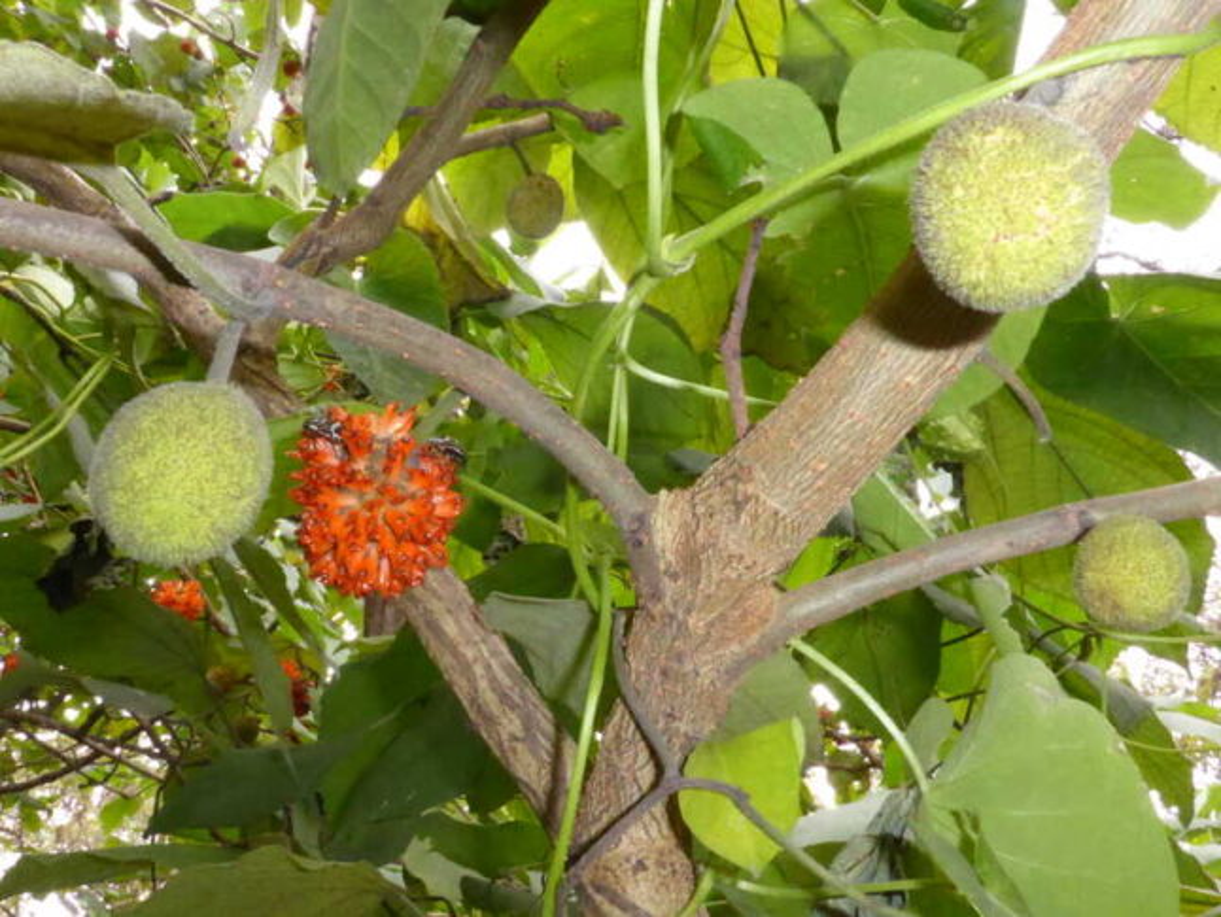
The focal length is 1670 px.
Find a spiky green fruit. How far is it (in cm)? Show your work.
Pixel: (1010, 207)
Endpoints: (978, 309), (1040, 106)
Size in the image = sqrt((1040 - 978)**2 + (309 - 106)**2) = 212 px
Actual size ~ 2.2 cm
Depth = focal length * actual size / size in the image = 1670 * 2.2 / 212 = 17.3 cm
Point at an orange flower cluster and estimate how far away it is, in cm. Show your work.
Pixel: (373, 501)
Endpoints: (356, 415), (392, 594)
Size in the image = sqrt((392 - 356)**2 + (594 - 415)**2) = 183 px
Actual size ~ 2.7 cm
Depth = focal length * actual size / size in the image = 1670 * 2.7 / 183 = 24.6 cm
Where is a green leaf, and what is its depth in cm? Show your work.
Pixel: (246, 785)
Endpoints: (150, 821), (352, 743)
Size in the image = sqrt((352 - 150)**2 + (821 - 743)**2) = 217 px
Actual size ~ 3.8 cm
Depth = focal length * actual size / size in the image = 1670 * 3.8 / 217 = 29.2 cm
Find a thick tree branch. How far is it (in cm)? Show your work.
Pixel: (492, 689)
Endpoints: (424, 581), (562, 808)
Size in the image = sqrt((562 - 424)**2 + (808 - 581)**2) = 266 px
Actual size ~ 3.9 cm
Depth = focal length * actual size / size in the image = 1670 * 3.9 / 266 = 24.5 cm
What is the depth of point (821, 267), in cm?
27.3
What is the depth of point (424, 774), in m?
0.290
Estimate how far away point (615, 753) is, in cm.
22.3
